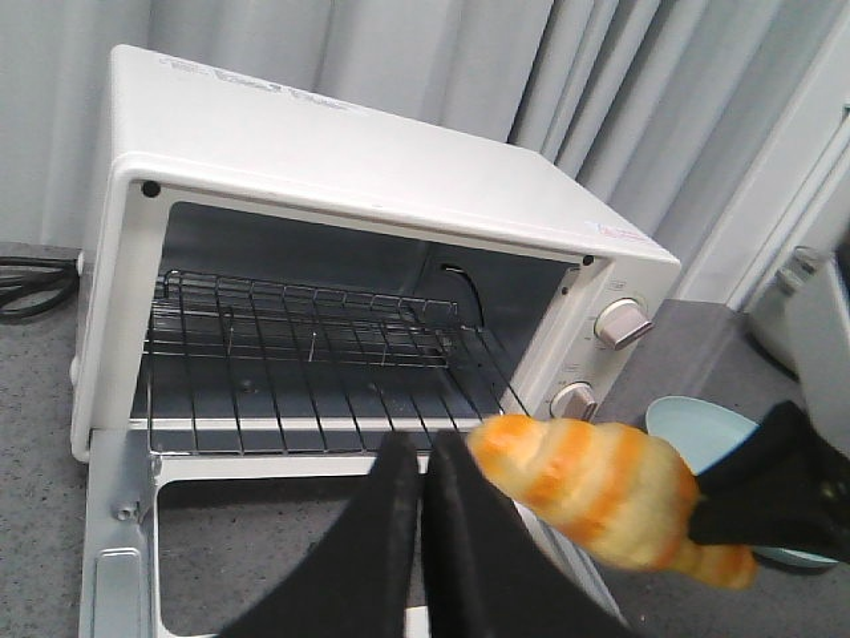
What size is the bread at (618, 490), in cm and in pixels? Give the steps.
Actual size ≈ 13.9 cm
Endpoints: (510, 415), (750, 583)
Size in the image = √((750 - 510)² + (583 - 415)²) = 293 px
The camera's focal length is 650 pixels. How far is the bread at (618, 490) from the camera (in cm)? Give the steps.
Depth = focal length · actual size / size in the image = 650 · 13.9 / 293 = 30.8 cm
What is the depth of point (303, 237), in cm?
53.1
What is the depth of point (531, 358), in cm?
48.2
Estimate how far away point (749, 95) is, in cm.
85.8
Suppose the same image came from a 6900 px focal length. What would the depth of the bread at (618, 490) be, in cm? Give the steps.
Depth = focal length · actual size / size in the image = 6900 · 13.9 / 293 = 327.3 cm
